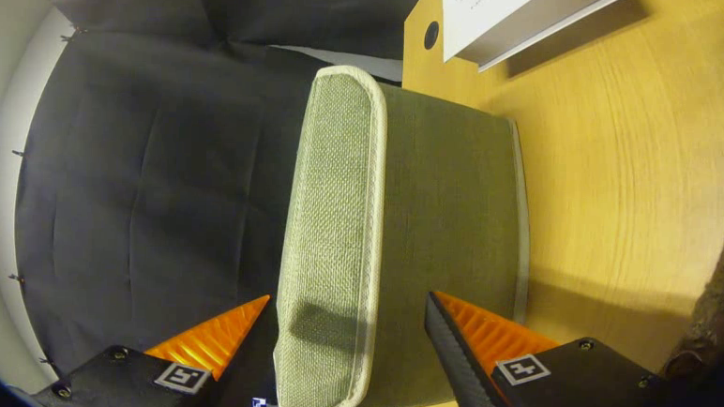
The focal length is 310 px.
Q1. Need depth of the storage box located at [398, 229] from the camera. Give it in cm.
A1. Approximately 18.8 cm.

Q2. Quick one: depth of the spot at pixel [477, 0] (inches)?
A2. Approximately 6.8 in.

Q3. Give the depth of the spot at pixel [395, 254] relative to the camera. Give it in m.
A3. Approximately 0.184 m.

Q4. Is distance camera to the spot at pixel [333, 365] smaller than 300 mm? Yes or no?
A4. Yes.

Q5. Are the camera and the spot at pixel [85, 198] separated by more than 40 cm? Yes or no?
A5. Yes.

